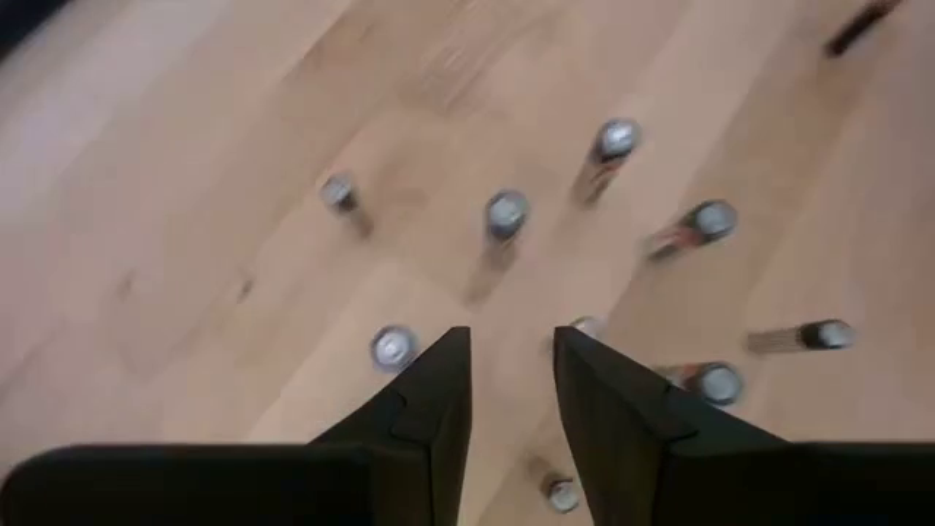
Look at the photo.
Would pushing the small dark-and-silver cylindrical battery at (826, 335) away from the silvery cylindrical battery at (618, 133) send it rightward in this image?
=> Yes.
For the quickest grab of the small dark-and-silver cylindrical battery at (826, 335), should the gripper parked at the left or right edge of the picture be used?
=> Right.
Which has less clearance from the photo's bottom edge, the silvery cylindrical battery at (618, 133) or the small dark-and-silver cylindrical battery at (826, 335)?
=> The small dark-and-silver cylindrical battery.
